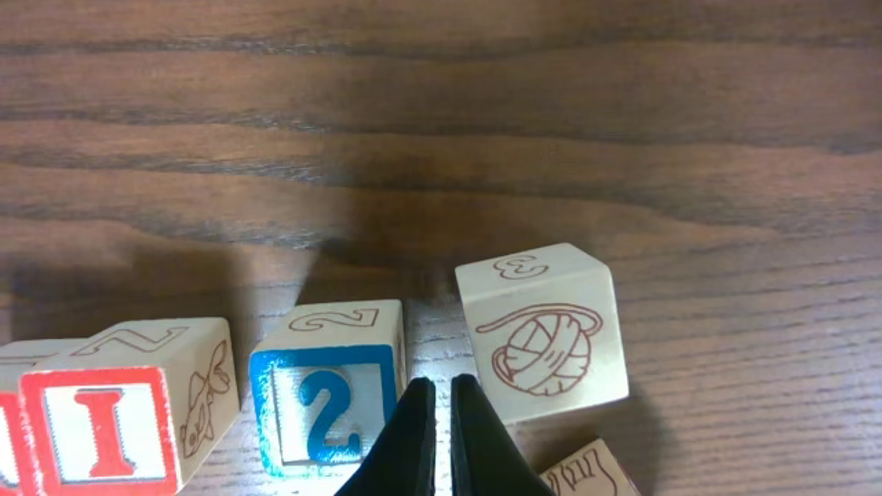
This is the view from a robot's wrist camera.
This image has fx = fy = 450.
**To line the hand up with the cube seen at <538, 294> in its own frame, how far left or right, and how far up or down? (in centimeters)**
right: 2.0 centimeters, then up: 2.6 centimeters

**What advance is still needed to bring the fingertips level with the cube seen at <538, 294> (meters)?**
0.005 meters

